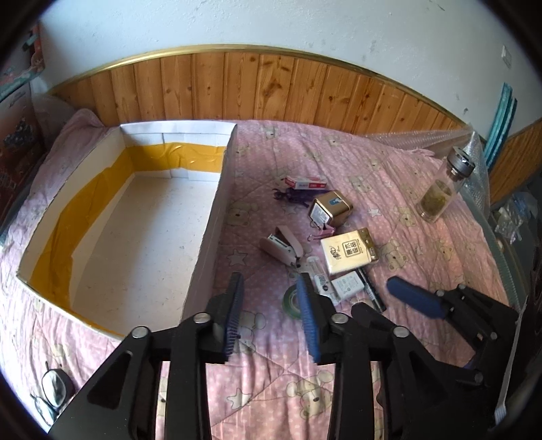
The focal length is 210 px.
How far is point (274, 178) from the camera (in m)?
0.405
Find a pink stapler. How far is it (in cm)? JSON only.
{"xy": [281, 245], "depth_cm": 28.8}
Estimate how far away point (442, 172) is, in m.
0.334
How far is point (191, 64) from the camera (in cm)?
41.2
